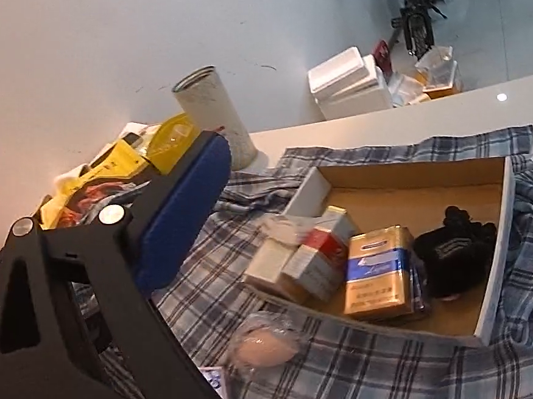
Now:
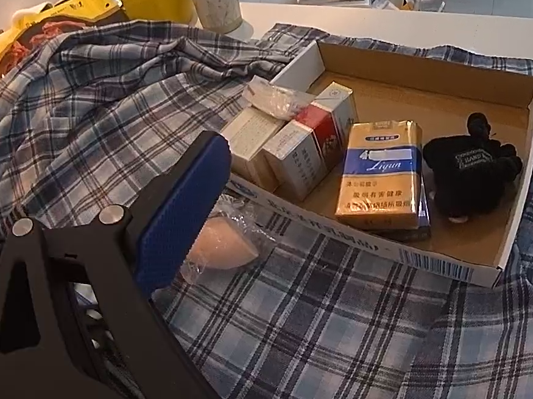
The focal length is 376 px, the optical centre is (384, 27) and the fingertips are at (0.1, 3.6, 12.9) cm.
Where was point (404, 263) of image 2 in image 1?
[412, 339]
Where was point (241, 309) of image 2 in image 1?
[293, 392]
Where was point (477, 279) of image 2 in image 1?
[470, 344]
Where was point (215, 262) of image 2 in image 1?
[265, 362]
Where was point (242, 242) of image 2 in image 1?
[284, 344]
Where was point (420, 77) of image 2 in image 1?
[408, 179]
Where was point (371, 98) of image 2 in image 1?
[369, 207]
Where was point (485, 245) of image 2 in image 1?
[473, 316]
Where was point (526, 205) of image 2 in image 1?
[507, 276]
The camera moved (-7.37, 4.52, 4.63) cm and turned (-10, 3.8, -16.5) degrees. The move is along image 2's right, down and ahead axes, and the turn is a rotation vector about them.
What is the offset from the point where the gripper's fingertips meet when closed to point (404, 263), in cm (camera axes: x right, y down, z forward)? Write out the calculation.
Same point in image 1: (412, 339)
Lens distortion: too large to triangulate
Depth by eye ≈ 21.5 cm
Right of the camera ≈ 1.3 cm
Down from the camera ≈ 15.8 cm
From the fingertips = (right, down, depth) - fingertips = (1.3, 15.8, 21.5) - (0.1, 3.6, 12.9) = (1.2, 12.2, 8.6) cm
Between the fingers? no
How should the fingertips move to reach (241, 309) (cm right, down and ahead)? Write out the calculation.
Same point in image 1: (293, 392)
Lens distortion: too large to triangulate
Depth by eye ≈ 18.7 cm
Right of the camera ≈ -9.7 cm
Down from the camera ≈ 19.2 cm
From the fingertips = (right, down, depth) - fingertips = (-9.7, 19.2, 18.7) - (0.1, 3.6, 12.9) = (-9.8, 15.6, 5.8) cm
Between the fingers? no
